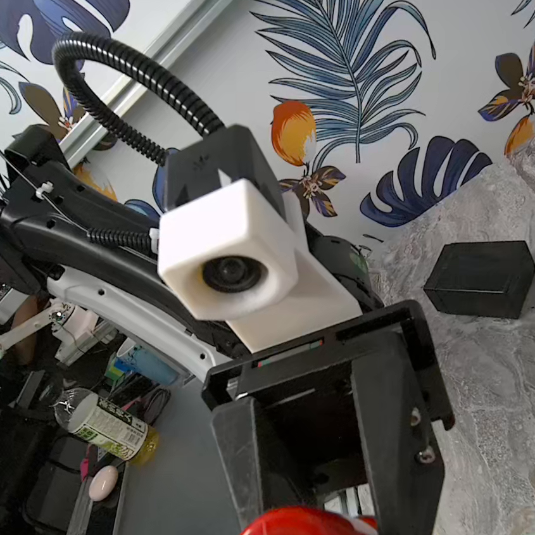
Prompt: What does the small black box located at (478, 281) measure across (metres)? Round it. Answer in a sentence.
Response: The span of the small black box located at (478, 281) from edge to edge is 0.11 metres.

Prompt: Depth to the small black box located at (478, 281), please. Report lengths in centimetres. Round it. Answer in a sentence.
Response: Looking through the camera, the small black box located at (478, 281) is about 48 centimetres away.

